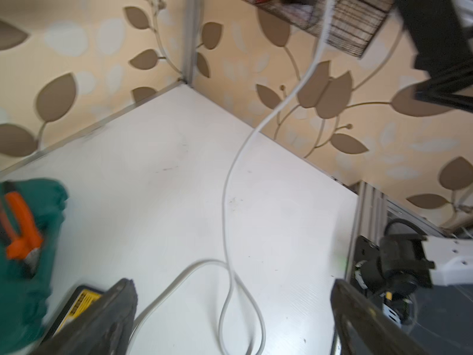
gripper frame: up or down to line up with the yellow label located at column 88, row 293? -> down
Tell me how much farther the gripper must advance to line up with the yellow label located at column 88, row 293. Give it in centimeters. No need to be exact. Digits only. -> 13
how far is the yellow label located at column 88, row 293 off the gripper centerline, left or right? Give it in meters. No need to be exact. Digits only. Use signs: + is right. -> -0.22
